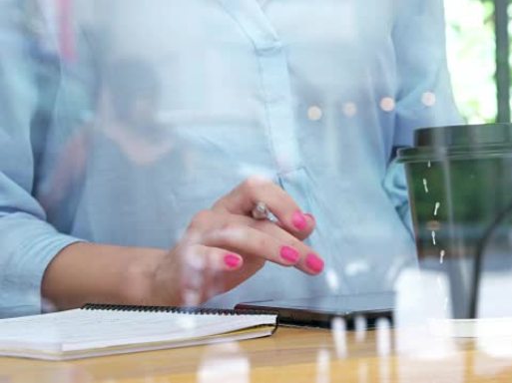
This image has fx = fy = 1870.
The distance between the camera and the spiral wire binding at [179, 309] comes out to 123 cm.
